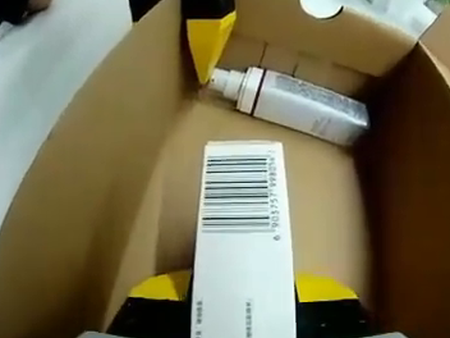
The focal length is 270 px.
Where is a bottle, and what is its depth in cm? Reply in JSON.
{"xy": [278, 97], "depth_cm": 17.1}
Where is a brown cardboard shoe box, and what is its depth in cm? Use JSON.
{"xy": [436, 218], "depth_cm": 10.5}
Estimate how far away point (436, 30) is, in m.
0.134
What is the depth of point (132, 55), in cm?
9.2
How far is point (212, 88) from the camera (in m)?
0.187
